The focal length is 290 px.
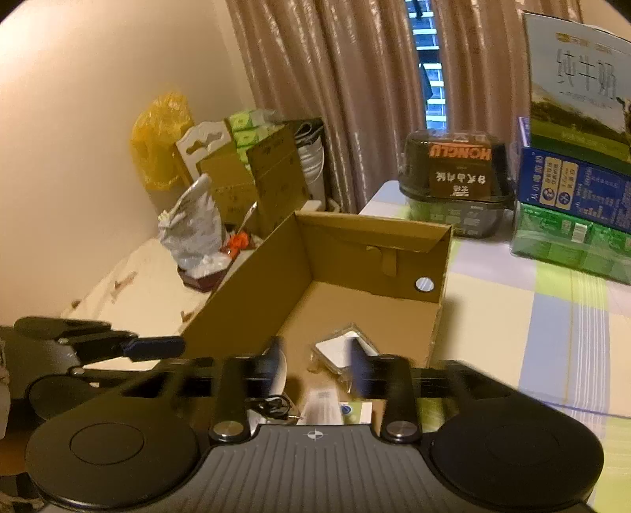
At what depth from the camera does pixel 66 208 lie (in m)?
0.986

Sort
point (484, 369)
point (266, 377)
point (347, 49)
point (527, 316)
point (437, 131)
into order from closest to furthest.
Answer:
1. point (266, 377)
2. point (484, 369)
3. point (527, 316)
4. point (437, 131)
5. point (347, 49)

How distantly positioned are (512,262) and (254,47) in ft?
5.818

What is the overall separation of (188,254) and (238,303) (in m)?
0.780

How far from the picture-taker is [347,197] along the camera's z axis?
1672 mm

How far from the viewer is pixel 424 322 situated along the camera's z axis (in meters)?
0.366

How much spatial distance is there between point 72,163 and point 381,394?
59.72 inches

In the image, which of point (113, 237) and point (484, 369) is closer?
point (484, 369)

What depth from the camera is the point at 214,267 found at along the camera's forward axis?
3.151 feet

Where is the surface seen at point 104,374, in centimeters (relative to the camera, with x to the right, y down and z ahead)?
(-11.8, 5.7, 12.8)

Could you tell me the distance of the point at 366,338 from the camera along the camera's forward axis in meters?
0.363

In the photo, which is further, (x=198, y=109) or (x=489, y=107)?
(x=198, y=109)

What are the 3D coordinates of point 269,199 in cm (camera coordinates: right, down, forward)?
(-17.8, -29.6, 113.9)

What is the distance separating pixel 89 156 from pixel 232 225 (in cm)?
81.9

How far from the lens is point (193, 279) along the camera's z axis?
3.169 feet

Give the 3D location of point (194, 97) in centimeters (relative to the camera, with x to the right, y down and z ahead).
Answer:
(-68.5, -100.8, 137.0)

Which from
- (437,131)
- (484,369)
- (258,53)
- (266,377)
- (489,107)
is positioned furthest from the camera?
(258,53)

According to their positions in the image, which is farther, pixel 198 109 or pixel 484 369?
pixel 198 109

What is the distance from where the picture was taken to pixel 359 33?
105.7cm

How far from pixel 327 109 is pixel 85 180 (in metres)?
1.265

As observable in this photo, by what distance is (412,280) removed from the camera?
0.376m

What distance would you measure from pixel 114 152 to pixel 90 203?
0.277 m

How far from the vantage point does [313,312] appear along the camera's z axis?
424 mm
